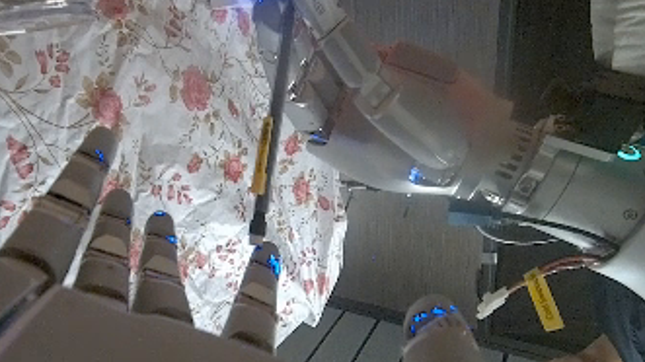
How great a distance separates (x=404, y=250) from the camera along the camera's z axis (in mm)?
2318

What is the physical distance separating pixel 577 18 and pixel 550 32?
60 mm

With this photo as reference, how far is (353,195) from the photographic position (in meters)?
2.317

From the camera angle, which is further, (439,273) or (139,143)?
(439,273)

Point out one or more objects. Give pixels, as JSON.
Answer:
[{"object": "pencil", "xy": [279, 80]}]

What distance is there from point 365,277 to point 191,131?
1831mm

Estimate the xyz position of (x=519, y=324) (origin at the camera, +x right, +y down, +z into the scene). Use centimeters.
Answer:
(85.9, 61.7, 223.3)

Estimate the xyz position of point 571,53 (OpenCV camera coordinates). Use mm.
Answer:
(642, -311, 1411)

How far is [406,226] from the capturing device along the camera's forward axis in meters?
2.271

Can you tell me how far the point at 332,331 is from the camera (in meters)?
2.344

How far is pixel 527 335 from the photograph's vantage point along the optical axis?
88.17 inches

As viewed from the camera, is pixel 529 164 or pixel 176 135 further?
pixel 176 135

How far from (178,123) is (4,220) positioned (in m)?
0.333

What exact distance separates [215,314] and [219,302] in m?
0.024

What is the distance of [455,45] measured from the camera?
1526mm

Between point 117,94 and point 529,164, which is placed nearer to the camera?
point 529,164

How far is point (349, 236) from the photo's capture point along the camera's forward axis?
7.906ft

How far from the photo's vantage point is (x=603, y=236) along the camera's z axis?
0.291 metres
